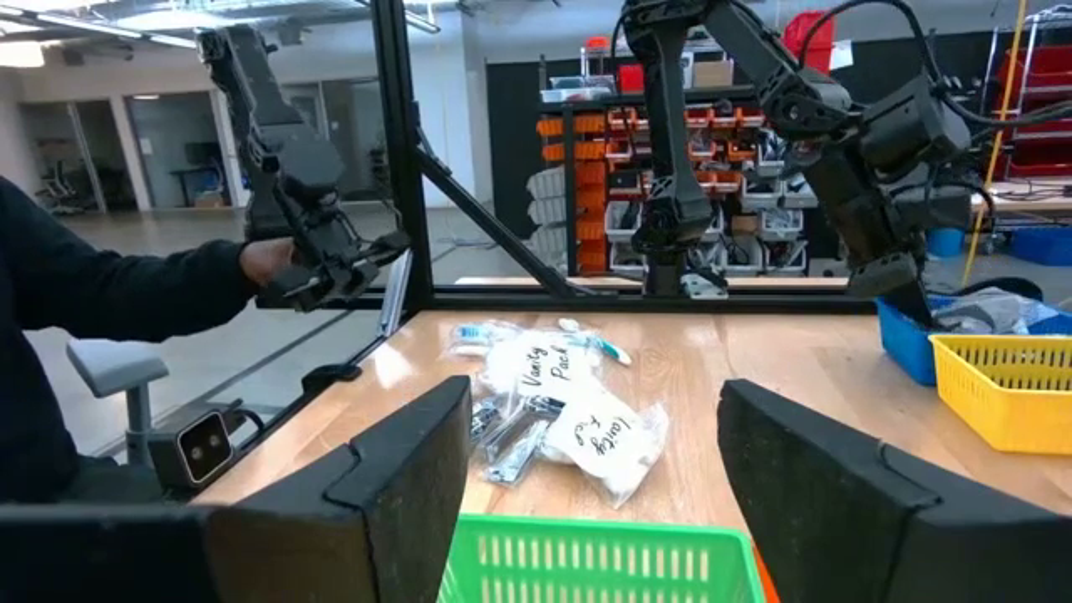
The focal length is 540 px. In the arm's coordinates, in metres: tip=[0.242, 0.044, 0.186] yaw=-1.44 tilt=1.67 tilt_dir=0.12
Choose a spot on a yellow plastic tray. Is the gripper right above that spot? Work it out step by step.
Yellow plastic tray: pixel (1014, 419)
Spot straight below the gripper: below the image
Gap right in the image ~ 0.323 m
Gap up in the image ~ 0.245 m
Image right, in the arm's axes = (cos(yaw), sin(yaw)) = (cos(-1.44), sin(-1.44)) = (0.130, -0.991)
Image up, in the arm's axes = (-sin(yaw), cos(yaw)) = (0.991, 0.130)
Move = gap right * image right + gap up * image up = 0.323 * (0.130, -0.991) + 0.245 * (0.991, 0.130) = (0.285, -0.288) m
Goal = tip + move = (0.242, 0.044) + (0.285, -0.288) = (0.527, -0.244) m
Length of the move = sqrt(0.285**2 + (-0.288)**2) = 0.405 m
Lined up (within 0.02 m)? 0.405 >= 0.02, so no
